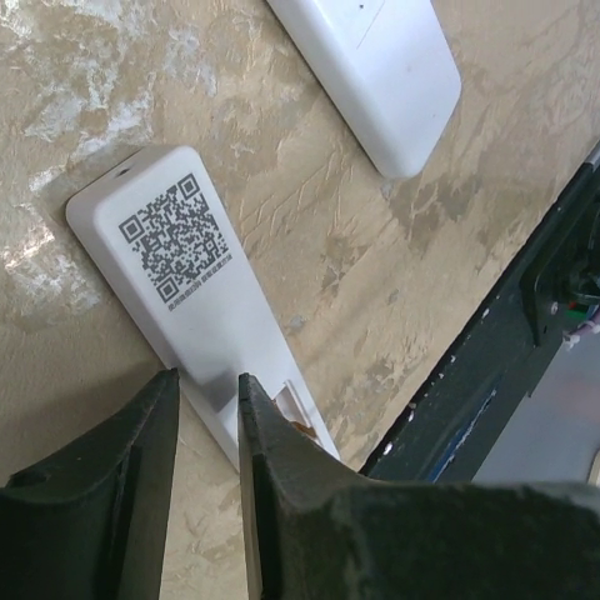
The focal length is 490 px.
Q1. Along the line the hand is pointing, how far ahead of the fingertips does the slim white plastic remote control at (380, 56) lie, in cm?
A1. 9.6

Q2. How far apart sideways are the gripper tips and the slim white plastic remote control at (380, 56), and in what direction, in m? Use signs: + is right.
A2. 0.060

